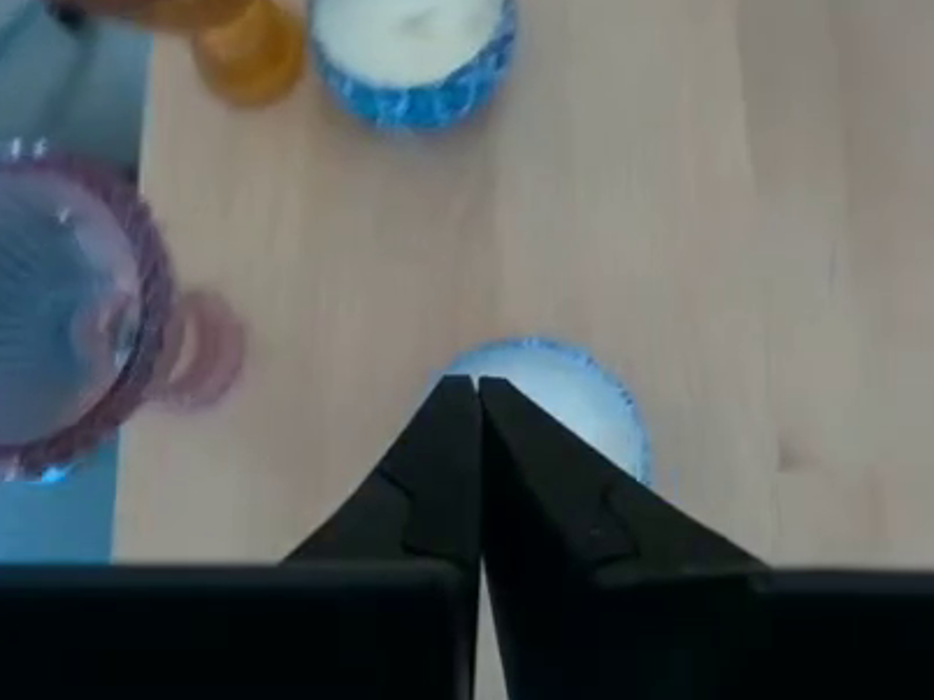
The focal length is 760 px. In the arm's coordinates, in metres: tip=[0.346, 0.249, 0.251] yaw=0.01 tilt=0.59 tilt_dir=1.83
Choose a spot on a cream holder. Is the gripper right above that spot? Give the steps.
Cream holder: at (575, 403)
Going straight down, the gripper lands at: (509, 428)
Offset right in the picture ≈ 0.018 m
Offset up in the picture ≈ 0.006 m
Picture right, in the arm's axes = (cos(yaw), sin(yaw)) = (cos(0.01), sin(0.01)) = (1.000, 0.010)
Picture up, in the arm's axes = (-sin(yaw), cos(yaw)) = (-0.010, 1.000)
Move = offset right × picture right + offset up × picture up = 0.018 × (1.000, 0.010) + 0.006 × (-0.010, 1.000) = (0.018, 0.006) m
Goal = tip + move = (0.346, 0.249) + (0.018, 0.006) = (0.364, 0.255) m
Length of the move = √(0.018² + 0.006²) = 0.019 m
Lined up (within 0.02 m)? 0.019 < 0.02, so yes
